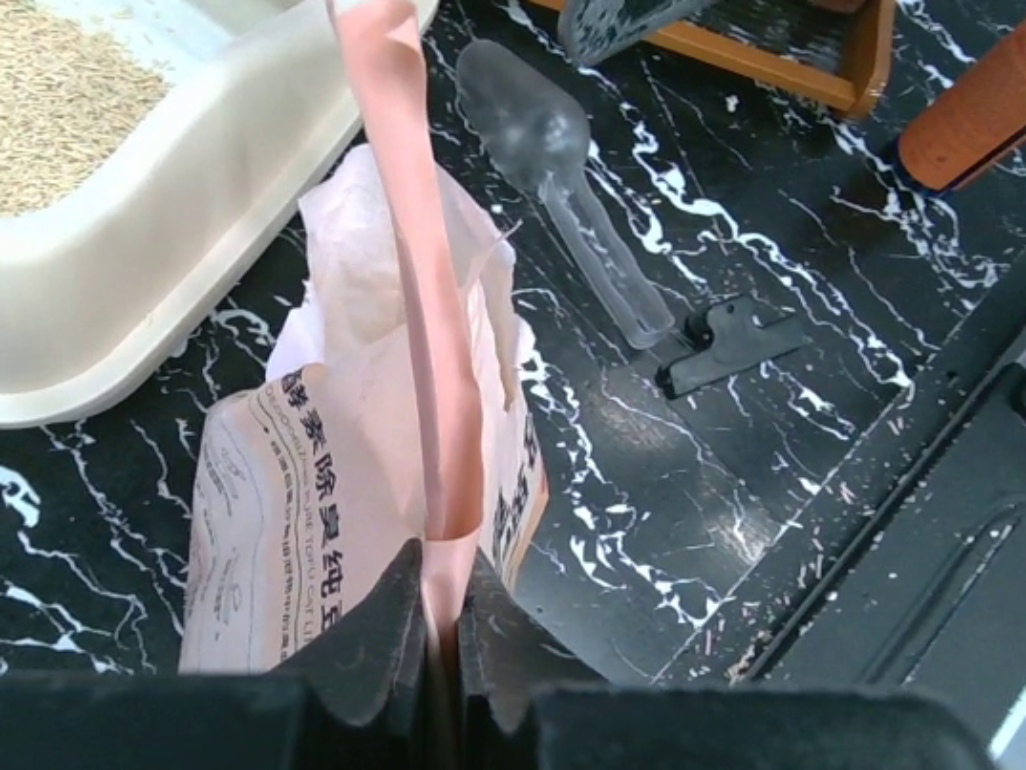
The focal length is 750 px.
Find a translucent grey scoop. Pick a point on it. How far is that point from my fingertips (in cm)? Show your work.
Where the fingertips would meet: pixel (442, 558), depth ≈ 14.9 cm
Translucent grey scoop: pixel (532, 125), depth ≈ 45.4 cm
Ahead = object depth - fingertip depth = 45.4 - 14.9 = 30.5 cm
Right of the fingertips ≈ 5.1 cm
Down from the fingertips ≈ -22.5 cm
Straight-line distance = sqrt(ahead^2 + right^2 + down^2) = sqrt(30.5^2 + 5.1^2 + (-22.5)^2) = 38.2 cm
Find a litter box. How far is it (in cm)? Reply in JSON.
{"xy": [31, 320], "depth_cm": 26.7}
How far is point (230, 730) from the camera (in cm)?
4.0
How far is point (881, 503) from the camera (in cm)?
45.6
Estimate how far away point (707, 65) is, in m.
0.51
